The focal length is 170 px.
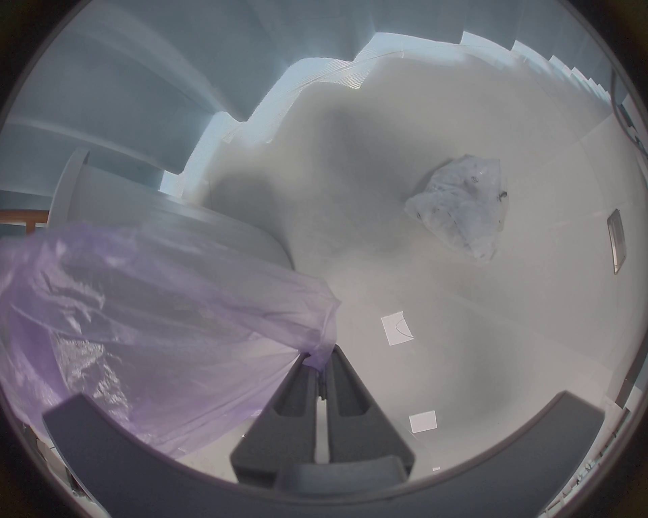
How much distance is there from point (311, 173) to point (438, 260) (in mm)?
216

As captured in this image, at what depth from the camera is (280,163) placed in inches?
10.52

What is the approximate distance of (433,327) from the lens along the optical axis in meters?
0.192

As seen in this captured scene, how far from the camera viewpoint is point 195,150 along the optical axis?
33.1cm

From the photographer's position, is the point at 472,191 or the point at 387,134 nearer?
the point at 472,191

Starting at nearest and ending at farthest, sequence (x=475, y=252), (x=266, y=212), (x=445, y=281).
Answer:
1. (x=475, y=252)
2. (x=445, y=281)
3. (x=266, y=212)

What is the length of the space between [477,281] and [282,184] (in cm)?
31.4

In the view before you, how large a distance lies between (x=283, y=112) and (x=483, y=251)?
0.385 m

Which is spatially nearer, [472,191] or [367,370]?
[472,191]

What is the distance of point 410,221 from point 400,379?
0.215 metres

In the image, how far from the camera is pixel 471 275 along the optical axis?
17.8 cm

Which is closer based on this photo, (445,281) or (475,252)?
(475,252)

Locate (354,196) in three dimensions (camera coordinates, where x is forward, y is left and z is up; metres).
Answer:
(0.228, -0.043, 0.086)

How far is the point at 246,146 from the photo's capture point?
29.4 cm

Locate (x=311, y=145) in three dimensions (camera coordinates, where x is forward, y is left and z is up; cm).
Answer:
(25.1, 1.8, 18.4)

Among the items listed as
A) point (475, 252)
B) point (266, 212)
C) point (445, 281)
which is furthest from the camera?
point (266, 212)

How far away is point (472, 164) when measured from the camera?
0.138m

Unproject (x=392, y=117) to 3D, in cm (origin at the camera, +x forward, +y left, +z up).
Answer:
(21.0, -10.7, 21.7)

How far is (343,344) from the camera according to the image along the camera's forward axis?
0.229 metres

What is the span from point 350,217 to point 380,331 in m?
0.156

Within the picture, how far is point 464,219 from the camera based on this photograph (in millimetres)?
131

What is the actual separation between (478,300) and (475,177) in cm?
14.9

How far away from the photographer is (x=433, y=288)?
194 mm
